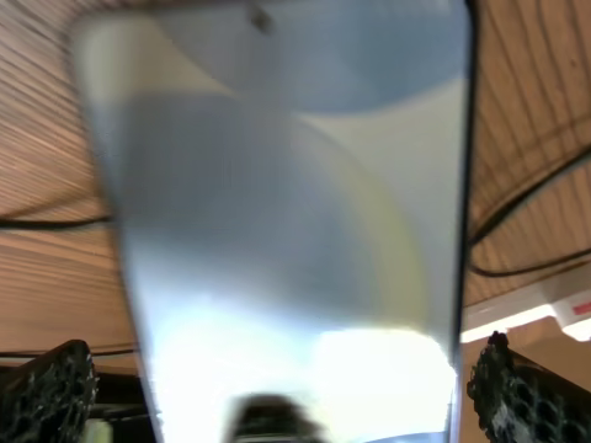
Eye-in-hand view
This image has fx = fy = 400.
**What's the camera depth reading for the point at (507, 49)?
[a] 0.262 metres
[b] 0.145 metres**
b

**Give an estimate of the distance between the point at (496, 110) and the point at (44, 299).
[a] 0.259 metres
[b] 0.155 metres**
a

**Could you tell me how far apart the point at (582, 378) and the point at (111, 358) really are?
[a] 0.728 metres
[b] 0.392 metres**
a

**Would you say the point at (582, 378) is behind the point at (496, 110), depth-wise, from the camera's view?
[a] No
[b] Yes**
b

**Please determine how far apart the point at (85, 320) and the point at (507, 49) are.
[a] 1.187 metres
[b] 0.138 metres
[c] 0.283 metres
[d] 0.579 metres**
c

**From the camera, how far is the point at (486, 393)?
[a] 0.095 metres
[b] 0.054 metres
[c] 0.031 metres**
a

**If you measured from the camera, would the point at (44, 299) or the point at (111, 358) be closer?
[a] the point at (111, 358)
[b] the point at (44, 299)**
b

